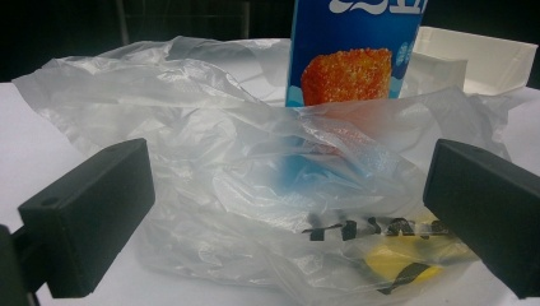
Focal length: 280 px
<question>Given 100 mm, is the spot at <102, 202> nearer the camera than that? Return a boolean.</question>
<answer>True</answer>
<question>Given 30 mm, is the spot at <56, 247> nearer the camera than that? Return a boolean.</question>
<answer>False</answer>
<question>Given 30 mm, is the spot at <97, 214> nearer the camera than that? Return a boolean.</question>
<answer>False</answer>
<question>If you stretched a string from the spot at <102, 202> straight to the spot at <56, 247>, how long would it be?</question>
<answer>11 mm.</answer>
